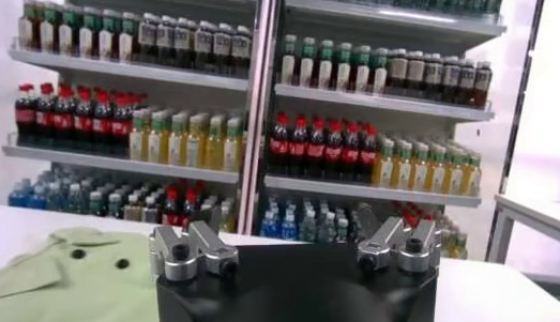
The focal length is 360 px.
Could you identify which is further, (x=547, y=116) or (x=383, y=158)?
(x=547, y=116)

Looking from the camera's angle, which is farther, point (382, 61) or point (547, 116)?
point (547, 116)

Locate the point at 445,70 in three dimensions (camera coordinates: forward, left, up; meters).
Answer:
(1.397, -0.673, 0.368)

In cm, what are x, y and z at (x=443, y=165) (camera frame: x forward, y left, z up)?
(141.0, -66.9, -1.8)

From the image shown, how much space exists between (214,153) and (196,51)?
407 millimetres

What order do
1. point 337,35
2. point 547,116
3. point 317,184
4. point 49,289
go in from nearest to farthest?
point 49,289
point 317,184
point 337,35
point 547,116

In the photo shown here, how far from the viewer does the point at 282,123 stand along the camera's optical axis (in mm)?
1404

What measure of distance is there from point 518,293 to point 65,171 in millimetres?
1801

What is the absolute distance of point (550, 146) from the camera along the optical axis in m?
2.037

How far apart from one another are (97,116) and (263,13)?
75.2cm

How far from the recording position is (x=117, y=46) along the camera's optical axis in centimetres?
141.8

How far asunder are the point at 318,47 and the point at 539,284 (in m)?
1.997

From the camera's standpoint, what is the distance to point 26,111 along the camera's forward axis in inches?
55.60

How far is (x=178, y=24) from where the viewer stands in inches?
55.73

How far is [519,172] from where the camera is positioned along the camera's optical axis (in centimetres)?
206.8

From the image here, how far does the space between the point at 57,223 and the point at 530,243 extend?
2465mm

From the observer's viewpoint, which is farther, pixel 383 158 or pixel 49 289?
pixel 383 158

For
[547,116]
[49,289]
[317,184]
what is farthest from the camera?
[547,116]

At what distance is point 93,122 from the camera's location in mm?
1407

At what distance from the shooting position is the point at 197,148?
4.642ft

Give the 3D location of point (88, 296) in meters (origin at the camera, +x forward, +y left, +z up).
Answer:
(0.344, 0.181, -0.129)

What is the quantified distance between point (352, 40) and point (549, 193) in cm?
159.5

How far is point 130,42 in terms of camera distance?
1.400m
